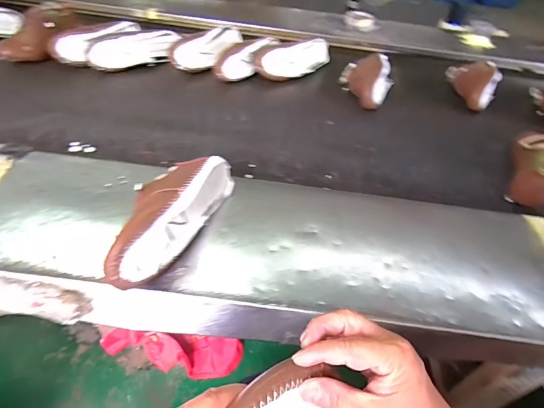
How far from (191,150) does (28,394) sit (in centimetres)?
80.0

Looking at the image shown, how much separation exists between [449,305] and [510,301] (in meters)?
0.089

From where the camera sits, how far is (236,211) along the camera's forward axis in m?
0.532

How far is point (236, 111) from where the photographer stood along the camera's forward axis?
2.569 ft

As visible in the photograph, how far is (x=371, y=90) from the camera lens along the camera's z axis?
0.799m

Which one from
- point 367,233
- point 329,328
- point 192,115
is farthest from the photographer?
point 192,115

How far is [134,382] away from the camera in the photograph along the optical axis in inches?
38.22

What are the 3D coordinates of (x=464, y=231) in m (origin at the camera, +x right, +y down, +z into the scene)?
(0.283, 0.040, 0.538)

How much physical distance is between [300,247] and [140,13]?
89.7 centimetres

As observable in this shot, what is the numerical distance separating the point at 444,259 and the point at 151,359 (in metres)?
0.835

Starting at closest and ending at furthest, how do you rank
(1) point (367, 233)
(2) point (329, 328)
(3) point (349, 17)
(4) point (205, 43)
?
1. (2) point (329, 328)
2. (1) point (367, 233)
3. (4) point (205, 43)
4. (3) point (349, 17)

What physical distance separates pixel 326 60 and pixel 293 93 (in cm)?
19.0

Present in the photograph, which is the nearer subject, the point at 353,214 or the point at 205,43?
the point at 353,214

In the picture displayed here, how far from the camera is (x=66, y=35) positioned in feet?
2.661

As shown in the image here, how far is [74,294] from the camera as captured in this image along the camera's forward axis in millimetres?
425

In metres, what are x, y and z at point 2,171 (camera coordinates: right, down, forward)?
(-0.396, -0.048, 0.538)

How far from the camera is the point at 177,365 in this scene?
0.990 m

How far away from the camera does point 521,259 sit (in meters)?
0.517

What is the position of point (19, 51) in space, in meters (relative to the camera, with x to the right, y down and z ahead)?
(-0.549, -0.330, 0.793)

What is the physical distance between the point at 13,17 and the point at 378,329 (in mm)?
1058

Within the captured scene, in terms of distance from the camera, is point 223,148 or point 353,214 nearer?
point 353,214

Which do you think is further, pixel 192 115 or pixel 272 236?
pixel 192 115

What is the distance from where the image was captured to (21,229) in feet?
1.585
